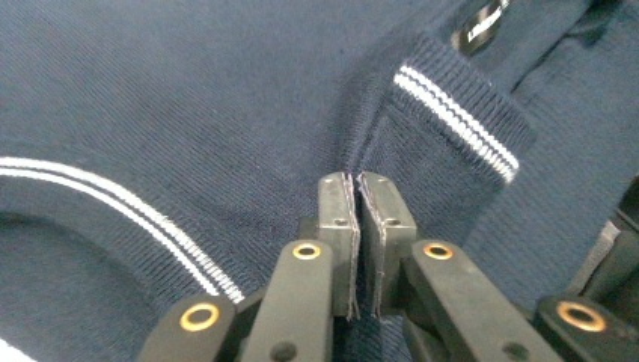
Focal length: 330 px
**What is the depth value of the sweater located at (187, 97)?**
Approx. 6.3 in

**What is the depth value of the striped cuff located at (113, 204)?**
Approx. 4.8 in

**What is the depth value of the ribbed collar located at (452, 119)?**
Approx. 5.0 in

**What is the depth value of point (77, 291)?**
Approx. 4.3 in

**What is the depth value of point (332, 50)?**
Approx. 7.2 in

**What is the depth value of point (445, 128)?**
Approx. 5.0 in

